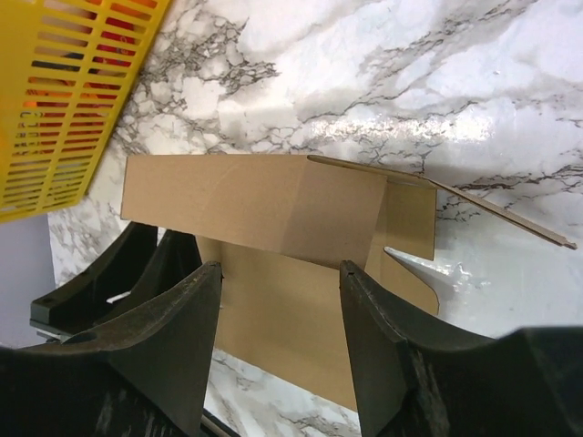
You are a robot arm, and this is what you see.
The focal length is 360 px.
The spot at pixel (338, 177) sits 170 mm from the camera.
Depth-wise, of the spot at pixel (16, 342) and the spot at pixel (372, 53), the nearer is the spot at pixel (372, 53).
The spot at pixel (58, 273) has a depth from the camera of 670 mm.
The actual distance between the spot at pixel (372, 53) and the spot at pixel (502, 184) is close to 118 mm.
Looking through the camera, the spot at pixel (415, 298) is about 243 mm away.
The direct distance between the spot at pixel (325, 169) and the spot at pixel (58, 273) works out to 689 mm.
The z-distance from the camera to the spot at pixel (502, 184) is 203 mm.
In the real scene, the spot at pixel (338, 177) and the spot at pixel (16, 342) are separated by 819 mm, point to point.
